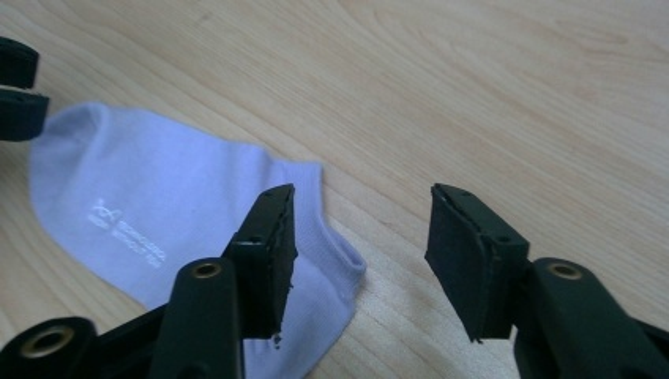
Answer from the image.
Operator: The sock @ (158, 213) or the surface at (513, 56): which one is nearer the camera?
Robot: The sock @ (158, 213)
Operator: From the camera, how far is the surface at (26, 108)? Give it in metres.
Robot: 0.152 metres
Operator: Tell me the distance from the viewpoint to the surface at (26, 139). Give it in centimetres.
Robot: 16.1 centimetres
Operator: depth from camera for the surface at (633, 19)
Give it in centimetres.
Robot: 18.9 centimetres
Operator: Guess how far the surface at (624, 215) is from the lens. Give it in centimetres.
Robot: 14.1 centimetres
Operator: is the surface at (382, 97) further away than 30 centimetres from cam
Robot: Nope
